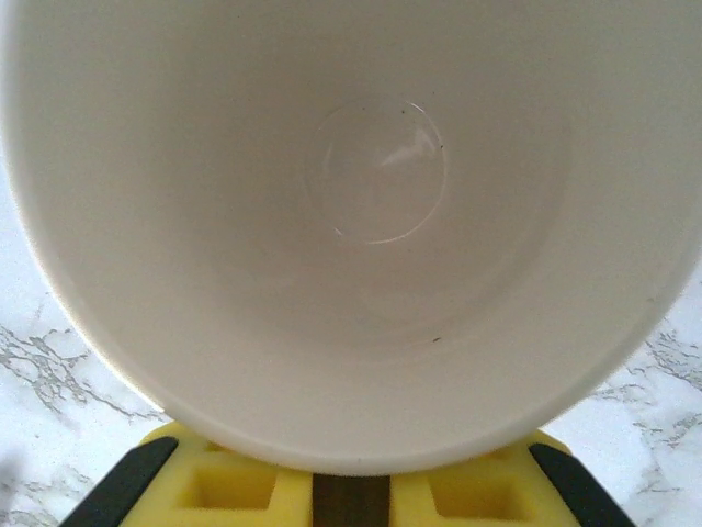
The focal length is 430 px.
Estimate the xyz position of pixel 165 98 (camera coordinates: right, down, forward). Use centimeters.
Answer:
(-3.5, -3.1, 8.1)

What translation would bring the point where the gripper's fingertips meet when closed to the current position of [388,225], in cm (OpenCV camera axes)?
(1.1, -4.1, 4.1)

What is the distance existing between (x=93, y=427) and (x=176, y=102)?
17.8cm

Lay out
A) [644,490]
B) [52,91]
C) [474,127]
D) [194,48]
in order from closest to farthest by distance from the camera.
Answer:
[52,91], [194,48], [474,127], [644,490]

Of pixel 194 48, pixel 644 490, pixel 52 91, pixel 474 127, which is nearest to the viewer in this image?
pixel 52 91

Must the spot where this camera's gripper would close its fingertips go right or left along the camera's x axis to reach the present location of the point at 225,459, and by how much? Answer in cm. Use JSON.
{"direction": "left", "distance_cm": 1.8}

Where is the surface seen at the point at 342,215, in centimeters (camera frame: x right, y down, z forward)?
(-0.2, -1.4, 13.6)

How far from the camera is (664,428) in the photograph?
18.5cm

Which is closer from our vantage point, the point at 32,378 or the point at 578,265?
the point at 578,265

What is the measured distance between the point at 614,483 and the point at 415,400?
0.599 ft

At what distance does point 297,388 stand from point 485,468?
29mm

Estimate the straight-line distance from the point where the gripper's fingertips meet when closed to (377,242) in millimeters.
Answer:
55

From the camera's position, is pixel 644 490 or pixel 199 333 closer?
pixel 199 333

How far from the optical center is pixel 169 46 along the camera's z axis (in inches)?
3.07

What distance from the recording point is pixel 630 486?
0.188 m

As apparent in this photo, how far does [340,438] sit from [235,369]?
0.020 m

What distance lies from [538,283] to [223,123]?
0.074 metres

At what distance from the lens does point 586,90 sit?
7.2 cm

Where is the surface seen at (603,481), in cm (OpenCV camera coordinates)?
(11.2, 9.7, 18.8)

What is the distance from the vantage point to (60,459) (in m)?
0.200

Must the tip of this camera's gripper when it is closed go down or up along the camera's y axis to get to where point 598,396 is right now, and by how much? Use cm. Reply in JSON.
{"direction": "down", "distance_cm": 2.9}

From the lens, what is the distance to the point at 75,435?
19.8cm

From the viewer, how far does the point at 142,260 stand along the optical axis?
70 mm

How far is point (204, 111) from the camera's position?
91 mm

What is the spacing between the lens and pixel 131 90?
0.074 metres

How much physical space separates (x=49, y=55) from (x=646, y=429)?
236 millimetres
